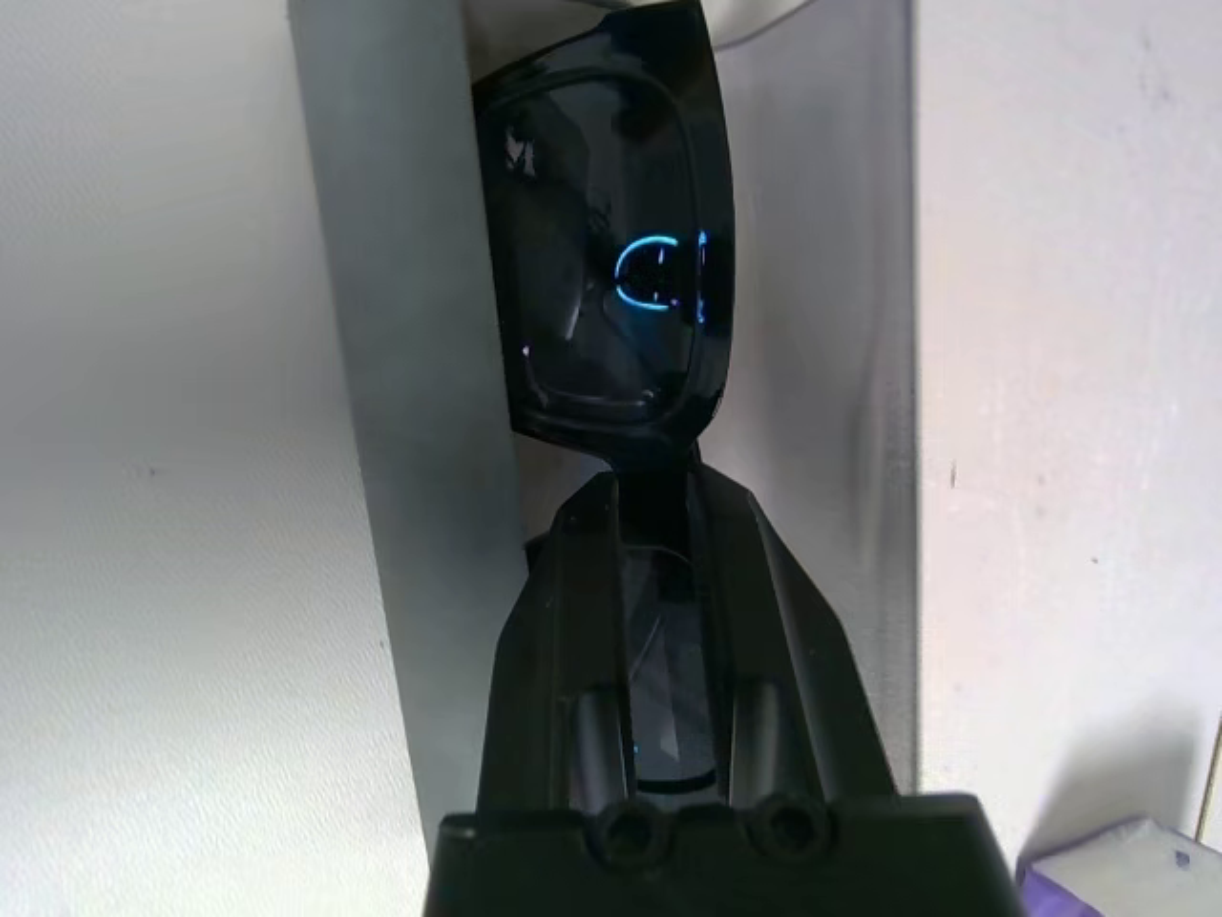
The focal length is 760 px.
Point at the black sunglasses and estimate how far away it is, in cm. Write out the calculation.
Pixel: (613, 247)
Endpoints: (491, 253), (734, 224)
Apparent size = √((734 − 491)² + (253 − 224)²) = 245 px
Physical size ≈ 4.0 cm
Distance from the camera = focal length × physical size / apparent size = 760 × 4.0 / 245 = 12.4 cm
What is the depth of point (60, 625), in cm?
12.5
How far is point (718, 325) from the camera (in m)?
0.121
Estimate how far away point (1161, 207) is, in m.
0.239
